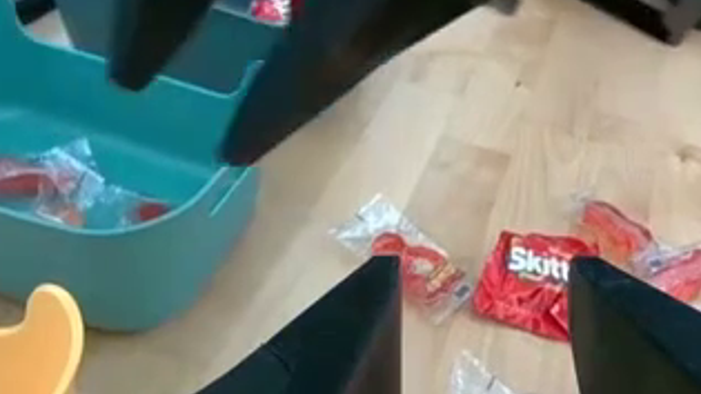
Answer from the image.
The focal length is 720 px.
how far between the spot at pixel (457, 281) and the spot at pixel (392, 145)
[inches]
The real-world distance between the spot at pixel (457, 281) and the spot at pixel (392, 145) is approximately 4.6 inches.
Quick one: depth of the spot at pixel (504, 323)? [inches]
In camera coordinates, the spot at pixel (504, 323) has a depth of 14.2 inches.
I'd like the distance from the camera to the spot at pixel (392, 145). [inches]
The range from the camera to the spot at pixel (392, 145) is 18.2 inches.
